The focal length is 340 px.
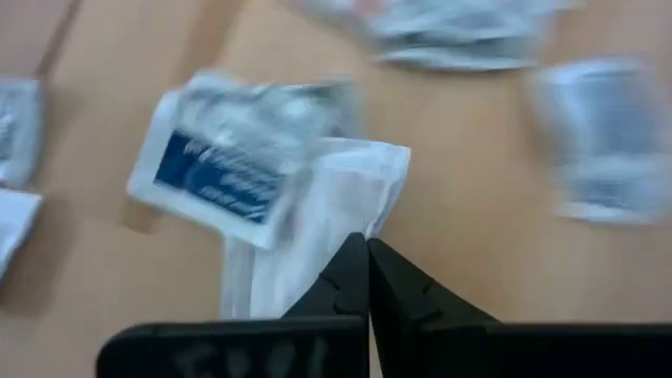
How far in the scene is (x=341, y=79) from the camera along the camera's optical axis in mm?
127

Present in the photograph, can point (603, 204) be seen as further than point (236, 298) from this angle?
Yes

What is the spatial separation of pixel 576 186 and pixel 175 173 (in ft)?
0.543

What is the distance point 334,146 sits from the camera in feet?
0.410

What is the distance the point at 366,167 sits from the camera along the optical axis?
0.124 metres

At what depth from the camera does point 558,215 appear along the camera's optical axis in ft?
0.495

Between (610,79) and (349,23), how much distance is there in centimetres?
12.2

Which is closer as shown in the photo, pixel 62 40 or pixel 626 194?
pixel 62 40

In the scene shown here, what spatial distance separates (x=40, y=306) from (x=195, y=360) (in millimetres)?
116

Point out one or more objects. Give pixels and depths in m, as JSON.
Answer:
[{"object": "thin white packet", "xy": [314, 210], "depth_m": 0.124}]

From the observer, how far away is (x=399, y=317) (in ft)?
0.227

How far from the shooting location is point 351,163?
0.124 m

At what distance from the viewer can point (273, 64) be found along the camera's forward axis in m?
0.122

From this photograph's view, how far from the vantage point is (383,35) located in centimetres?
12.5

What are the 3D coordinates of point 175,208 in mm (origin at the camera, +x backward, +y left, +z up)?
(-118, 57, -5)

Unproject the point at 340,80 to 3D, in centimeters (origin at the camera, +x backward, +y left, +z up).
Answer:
(-12.6, -0.1, 4.2)

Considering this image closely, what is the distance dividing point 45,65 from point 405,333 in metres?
0.133
